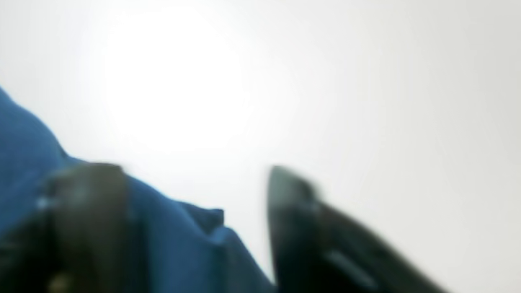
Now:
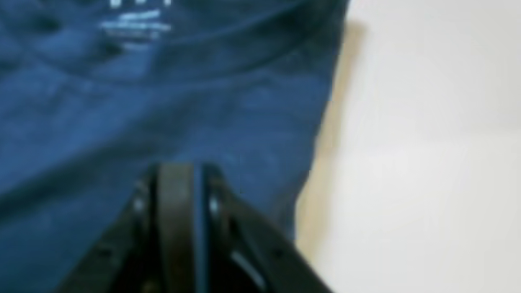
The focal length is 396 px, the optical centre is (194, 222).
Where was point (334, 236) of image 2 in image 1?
out of view
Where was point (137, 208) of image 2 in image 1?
moved
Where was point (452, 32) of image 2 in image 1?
out of view
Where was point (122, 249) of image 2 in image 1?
on the gripper
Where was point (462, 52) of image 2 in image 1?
out of view
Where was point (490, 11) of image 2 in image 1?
out of view
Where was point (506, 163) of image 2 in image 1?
out of view
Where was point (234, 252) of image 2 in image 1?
on the gripper
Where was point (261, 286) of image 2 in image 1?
on the gripper
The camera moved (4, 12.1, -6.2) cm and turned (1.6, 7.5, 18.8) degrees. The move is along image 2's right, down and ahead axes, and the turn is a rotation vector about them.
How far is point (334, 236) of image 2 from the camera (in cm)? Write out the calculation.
In image 1: out of view, so can't triangulate
Estimated depth ≈ 18.9 cm
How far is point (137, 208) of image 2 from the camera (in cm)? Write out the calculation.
In image 1: it moved, so can't triangulate
Estimated depth ≈ 9.8 cm
